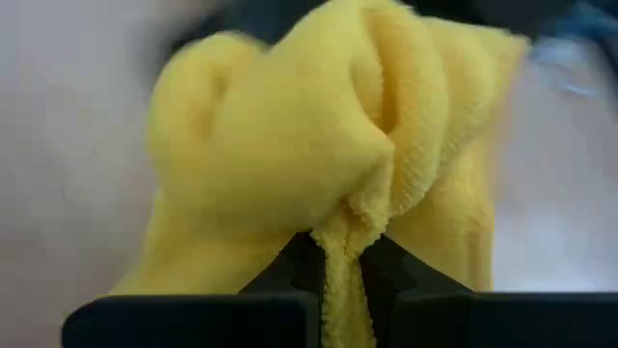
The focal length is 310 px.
direct distance point (339, 92)–the microfiber cloth seen at (319, 135): 1.2 centimeters
point (357, 162) depth from viewpoint: 7.9 centimeters
point (100, 105) / point (497, 64) distance: 13.9 centimeters
